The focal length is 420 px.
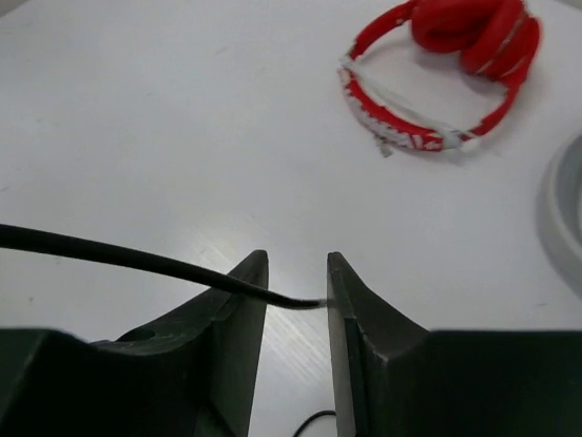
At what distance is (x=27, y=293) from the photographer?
1.288 feet

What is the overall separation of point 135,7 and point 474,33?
440 mm

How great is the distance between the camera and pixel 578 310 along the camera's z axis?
0.325 meters

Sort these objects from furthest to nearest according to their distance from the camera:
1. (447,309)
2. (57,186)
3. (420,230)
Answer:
(57,186), (420,230), (447,309)

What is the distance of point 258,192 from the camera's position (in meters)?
0.411

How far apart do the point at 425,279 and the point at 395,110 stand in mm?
173

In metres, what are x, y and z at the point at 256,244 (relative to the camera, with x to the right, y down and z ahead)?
(-0.031, 0.024, 0.386)

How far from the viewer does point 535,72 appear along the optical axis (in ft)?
1.436

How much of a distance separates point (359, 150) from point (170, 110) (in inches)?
8.64

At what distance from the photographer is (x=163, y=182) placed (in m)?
0.429

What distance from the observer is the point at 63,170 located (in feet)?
1.482

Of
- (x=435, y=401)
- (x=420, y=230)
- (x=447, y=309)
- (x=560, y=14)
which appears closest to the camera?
(x=435, y=401)

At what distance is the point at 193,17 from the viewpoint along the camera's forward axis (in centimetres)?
54.1

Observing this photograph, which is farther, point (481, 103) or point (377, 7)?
point (377, 7)

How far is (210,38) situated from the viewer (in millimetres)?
519

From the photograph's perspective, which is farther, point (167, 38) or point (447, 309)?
point (167, 38)

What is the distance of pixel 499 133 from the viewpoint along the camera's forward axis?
408mm

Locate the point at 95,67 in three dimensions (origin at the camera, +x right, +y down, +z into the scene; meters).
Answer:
(-0.243, -0.188, 0.518)

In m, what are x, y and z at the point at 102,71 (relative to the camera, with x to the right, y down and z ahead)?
(-0.232, -0.182, 0.514)

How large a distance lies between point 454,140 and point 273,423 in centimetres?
28.9

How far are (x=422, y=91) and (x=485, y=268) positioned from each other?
20.6 cm

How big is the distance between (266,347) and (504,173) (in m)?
0.275
